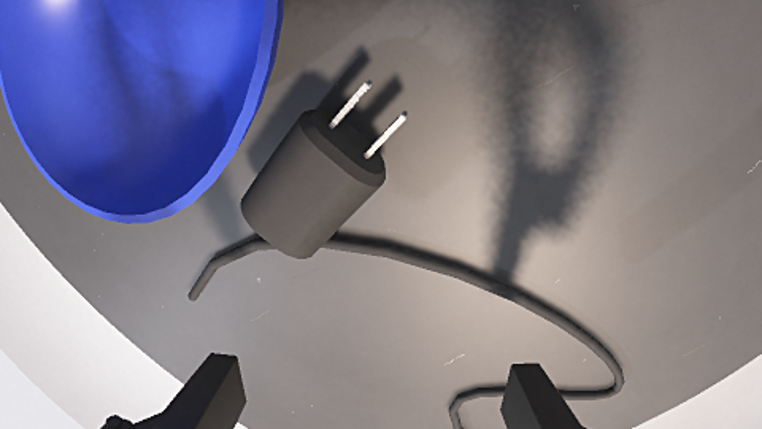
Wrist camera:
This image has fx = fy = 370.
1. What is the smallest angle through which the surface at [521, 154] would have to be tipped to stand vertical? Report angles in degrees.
About 90°.
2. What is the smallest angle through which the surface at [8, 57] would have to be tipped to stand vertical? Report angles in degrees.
About 15°.
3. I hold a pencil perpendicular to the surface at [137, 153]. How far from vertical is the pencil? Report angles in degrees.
About 45°.
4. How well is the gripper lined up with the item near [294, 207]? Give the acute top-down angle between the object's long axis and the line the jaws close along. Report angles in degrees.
About 50°.
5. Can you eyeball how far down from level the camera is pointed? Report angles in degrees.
About 60°.
